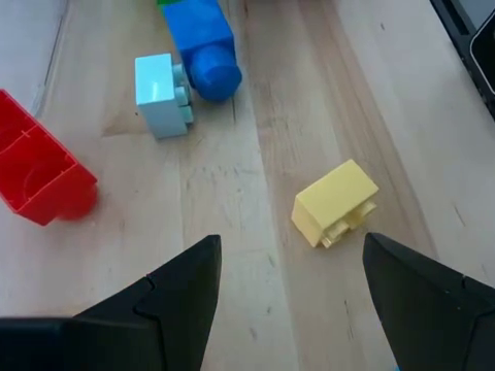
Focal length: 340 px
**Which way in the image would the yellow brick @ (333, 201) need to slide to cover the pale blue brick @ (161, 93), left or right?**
Left.

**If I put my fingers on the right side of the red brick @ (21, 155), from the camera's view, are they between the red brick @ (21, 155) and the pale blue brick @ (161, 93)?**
Yes.

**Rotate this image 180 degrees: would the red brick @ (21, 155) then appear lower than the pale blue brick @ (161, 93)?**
No.

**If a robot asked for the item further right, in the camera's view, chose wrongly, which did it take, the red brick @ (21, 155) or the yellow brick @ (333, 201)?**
The red brick.

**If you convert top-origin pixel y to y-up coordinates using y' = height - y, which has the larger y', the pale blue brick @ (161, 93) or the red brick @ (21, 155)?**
The pale blue brick.

